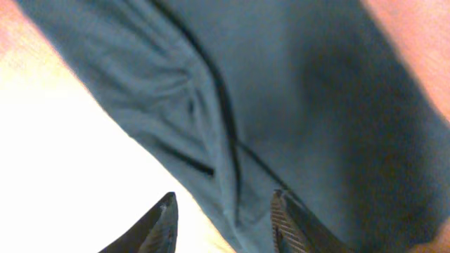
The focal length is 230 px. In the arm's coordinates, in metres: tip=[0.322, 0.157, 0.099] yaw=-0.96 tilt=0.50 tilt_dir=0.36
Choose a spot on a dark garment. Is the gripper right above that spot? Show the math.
Dark garment: at (260, 90)
Where the gripper would land: (206, 171)
Error right in the image ≈ 0.049 m
Error up in the image ≈ 0.074 m
Image right, in the arm's axes = (cos(yaw), sin(yaw)) = (cos(-0.96), sin(-0.96)) = (0.574, -0.819)
Image up, in the arm's axes = (-sin(yaw), cos(yaw)) = (0.819, 0.574)
Move = error right × image right + error up × image up = 0.049 × (0.574, -0.819) + 0.074 × (0.819, 0.574) = (0.089, 0.002) m
New position = tip + move = (0.322, 0.157) + (0.089, 0.002) = (0.411, 0.159) m
Distance to move = √(0.089² + 0.002²) = 0.089 m
Lined up (within 0.02 m)? 0.089 ≥ 0.02, so no
